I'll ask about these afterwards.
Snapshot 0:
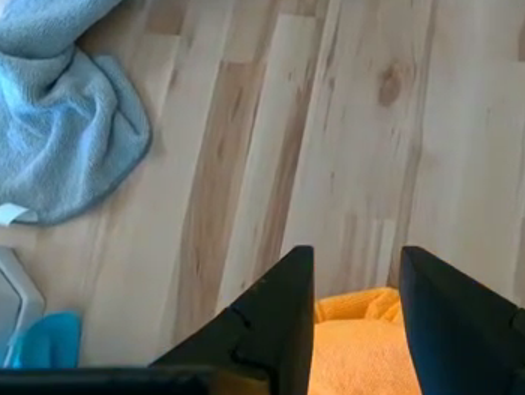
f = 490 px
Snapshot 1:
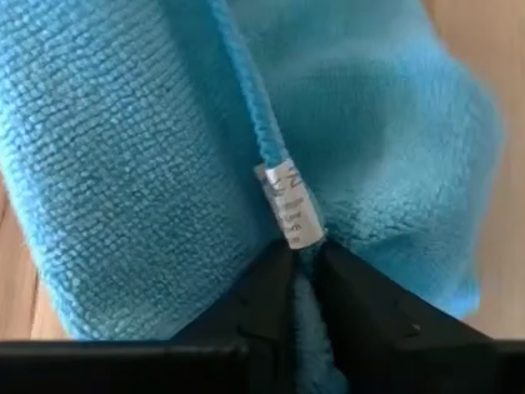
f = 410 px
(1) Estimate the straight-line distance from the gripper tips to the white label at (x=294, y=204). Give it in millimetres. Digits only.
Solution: 20
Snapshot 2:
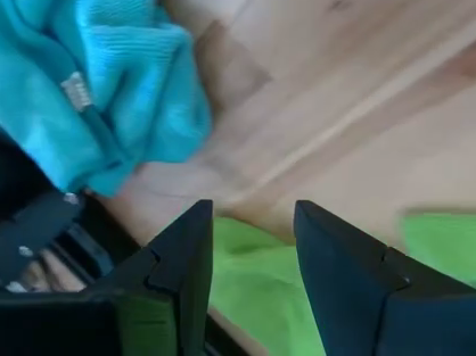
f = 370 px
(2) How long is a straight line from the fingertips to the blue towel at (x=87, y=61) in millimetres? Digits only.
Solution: 134
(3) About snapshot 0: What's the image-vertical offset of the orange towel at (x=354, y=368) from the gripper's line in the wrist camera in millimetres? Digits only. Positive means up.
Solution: -166
